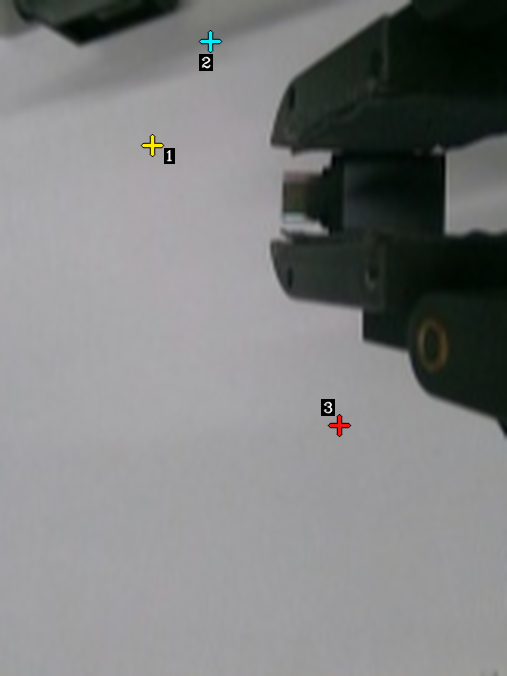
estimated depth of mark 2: 5.9 inches
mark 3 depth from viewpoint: 6.1 inches
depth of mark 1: 6.3 inches
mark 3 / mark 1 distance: 3.1 inches
